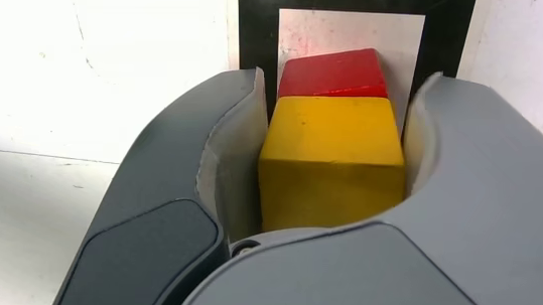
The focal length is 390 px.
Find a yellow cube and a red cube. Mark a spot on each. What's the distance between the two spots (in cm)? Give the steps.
Yellow cube: at (331, 165), depth ≈ 10.7 cm
Red cube: at (350, 73), depth ≈ 15.3 cm
Gap in the image plane ≈ 3.3 cm
Depth gap = 15.3 - 10.7 = 4.6 cm
Total distance = sqrt(gap in the image plane^2 + depth gap^2) = sqrt(3.3^2 + 4.6^2) = 5.7 cm
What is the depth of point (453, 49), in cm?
16.8
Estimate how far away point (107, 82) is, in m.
0.20
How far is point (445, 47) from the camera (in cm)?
16.9
